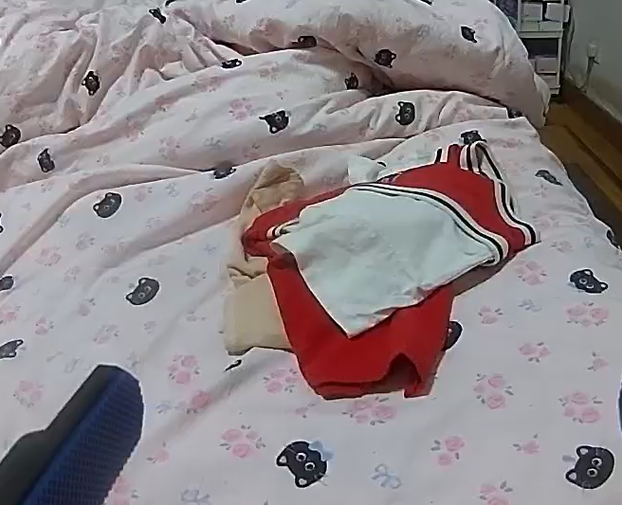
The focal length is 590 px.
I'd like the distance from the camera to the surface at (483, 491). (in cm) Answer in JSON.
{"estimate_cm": 31.7}
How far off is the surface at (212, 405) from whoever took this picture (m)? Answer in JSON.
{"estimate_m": 0.404}
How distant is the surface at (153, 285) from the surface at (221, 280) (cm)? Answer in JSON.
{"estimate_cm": 6.5}
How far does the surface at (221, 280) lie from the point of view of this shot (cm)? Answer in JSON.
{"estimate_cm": 53.3}
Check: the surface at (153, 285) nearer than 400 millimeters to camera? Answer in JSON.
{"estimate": false}
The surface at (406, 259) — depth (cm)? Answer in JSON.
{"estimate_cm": 46.4}
